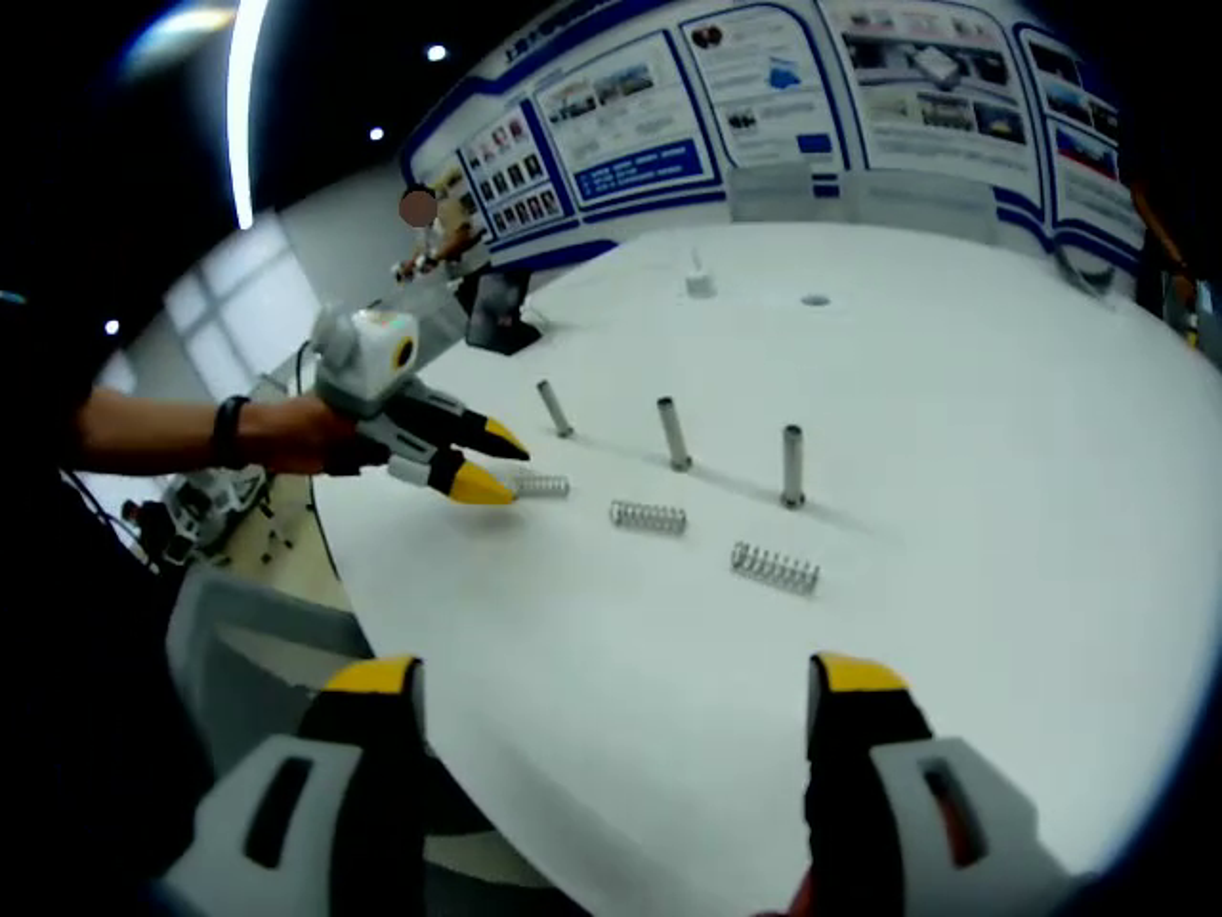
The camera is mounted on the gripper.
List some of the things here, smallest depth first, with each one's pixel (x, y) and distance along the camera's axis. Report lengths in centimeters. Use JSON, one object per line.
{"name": "metal cylindrical rod", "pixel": [793, 457], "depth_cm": 21.2}
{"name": "metal spring", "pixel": [749, 560], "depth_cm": 21.9}
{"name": "metal spring", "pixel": [661, 518], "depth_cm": 26.0}
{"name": "metal cylindrical rod", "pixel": [680, 459], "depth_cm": 29.1}
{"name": "metal spring", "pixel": [524, 484], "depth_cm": 33.1}
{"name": "blue white poster board", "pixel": [512, 182], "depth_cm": 258.2}

